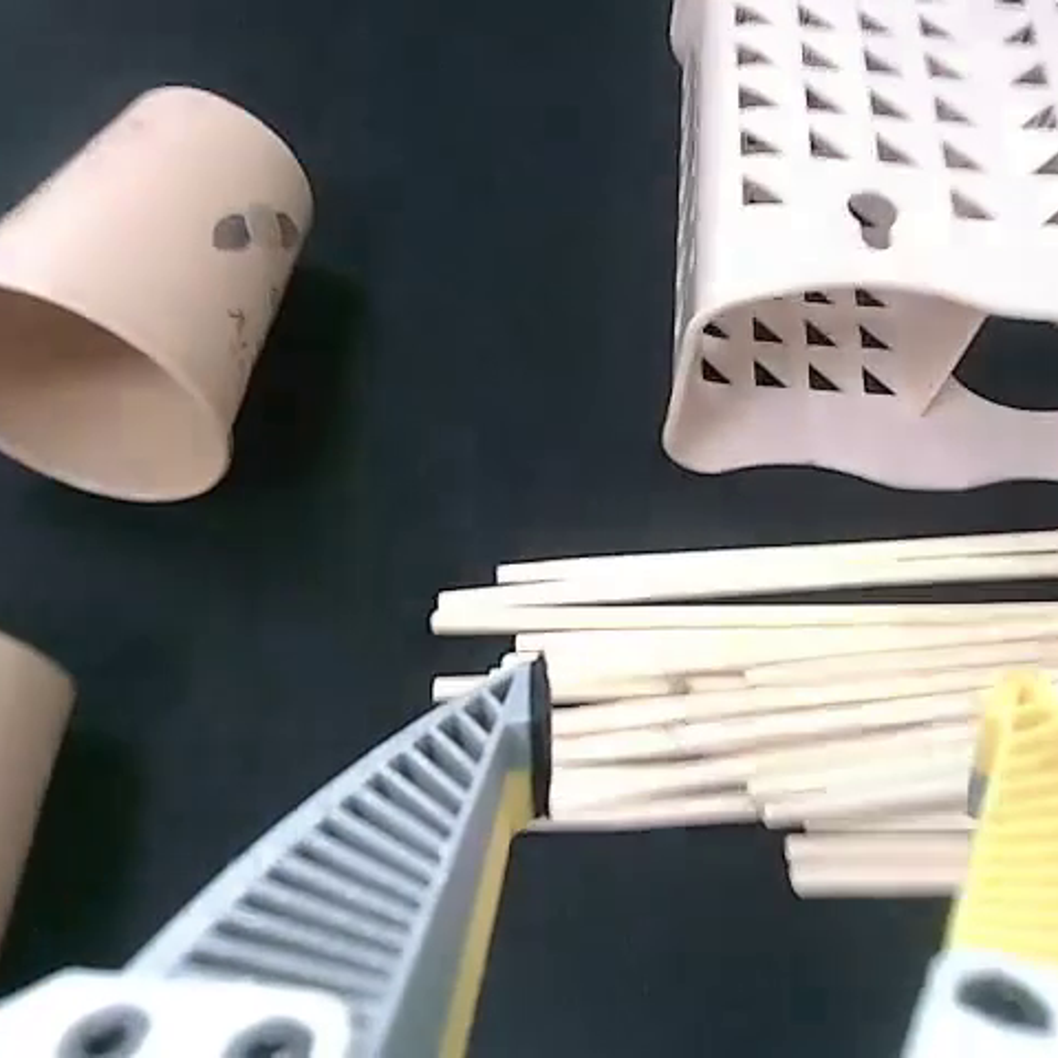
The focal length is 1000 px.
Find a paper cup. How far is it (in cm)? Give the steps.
Pixel: (78, 362)
Edges: (37, 468), (167, 89)
Size in pixels = sqrt((167 - 37)^2 + (468 - 89)^2) = 401 px
Actual size ≈ 10.2 cm
Depth = focal length * actual size / size in pixels = 1000 * 10.2 / 401 = 25.4 cm
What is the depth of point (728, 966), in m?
0.22
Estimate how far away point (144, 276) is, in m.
0.22
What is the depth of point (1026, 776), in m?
0.11
